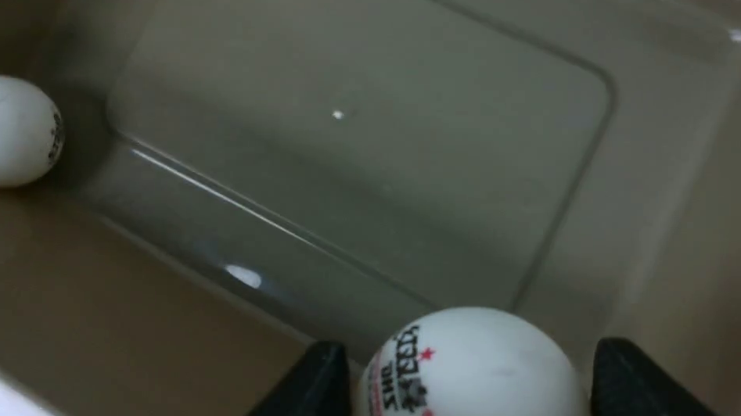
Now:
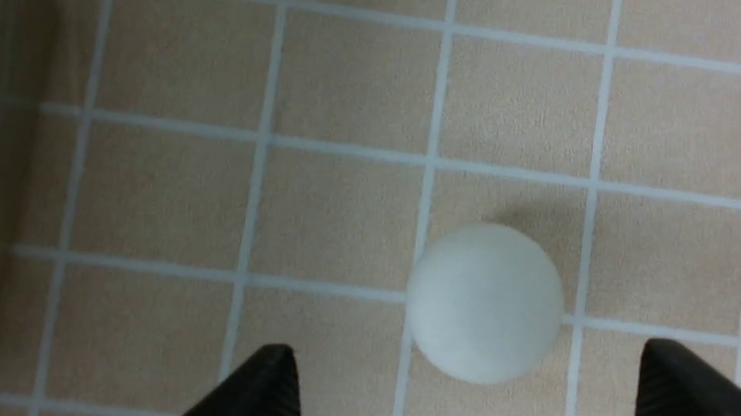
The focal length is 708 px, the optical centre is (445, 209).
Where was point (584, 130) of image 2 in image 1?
out of view
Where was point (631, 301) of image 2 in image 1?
out of view
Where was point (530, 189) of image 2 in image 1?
out of view
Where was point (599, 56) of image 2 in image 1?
out of view
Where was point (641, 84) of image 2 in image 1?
out of view
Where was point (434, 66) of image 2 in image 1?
out of view
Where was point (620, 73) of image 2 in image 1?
out of view
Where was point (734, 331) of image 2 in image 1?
out of view
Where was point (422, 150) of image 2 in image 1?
out of view
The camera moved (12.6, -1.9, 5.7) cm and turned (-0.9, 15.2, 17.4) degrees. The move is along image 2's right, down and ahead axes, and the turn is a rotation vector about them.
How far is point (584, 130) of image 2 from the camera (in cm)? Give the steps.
Match in image 1: out of view, so can't triangulate
Depth ≈ 20.4 cm
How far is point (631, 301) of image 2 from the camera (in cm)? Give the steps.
Match in image 1: out of view, so can't triangulate
Depth ≈ 20.0 cm
